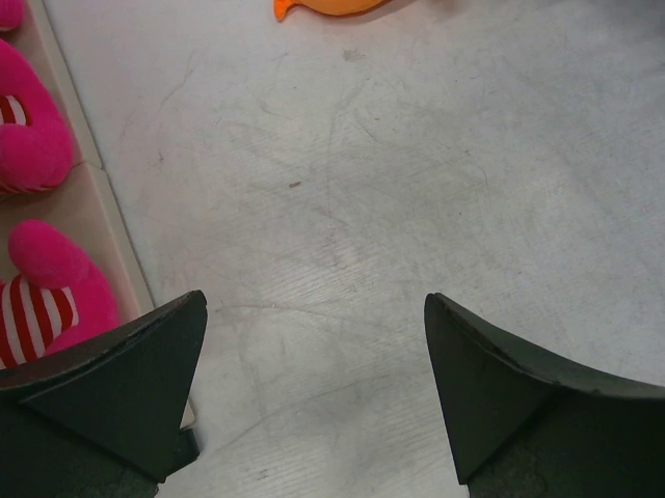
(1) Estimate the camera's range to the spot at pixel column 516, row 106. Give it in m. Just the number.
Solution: 0.344
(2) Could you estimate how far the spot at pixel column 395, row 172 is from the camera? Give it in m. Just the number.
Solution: 0.342
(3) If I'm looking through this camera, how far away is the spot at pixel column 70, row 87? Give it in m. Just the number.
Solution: 0.367
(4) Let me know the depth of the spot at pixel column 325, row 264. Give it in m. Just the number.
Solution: 0.334
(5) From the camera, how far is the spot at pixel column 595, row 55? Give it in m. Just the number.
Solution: 0.347
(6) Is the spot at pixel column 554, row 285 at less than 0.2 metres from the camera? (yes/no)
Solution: no
